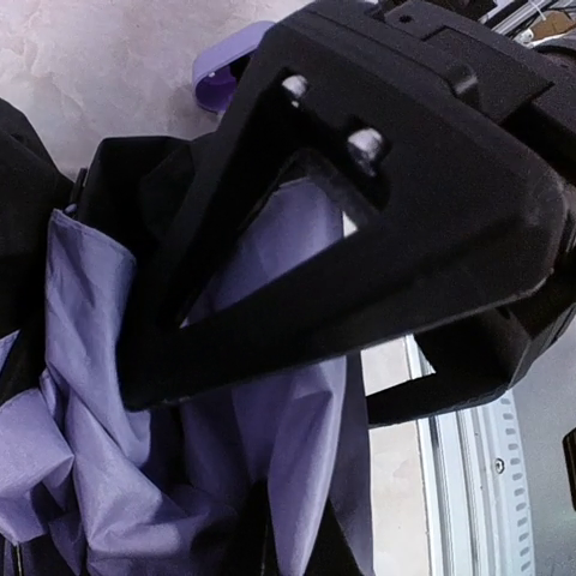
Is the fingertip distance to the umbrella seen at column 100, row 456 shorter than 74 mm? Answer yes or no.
yes
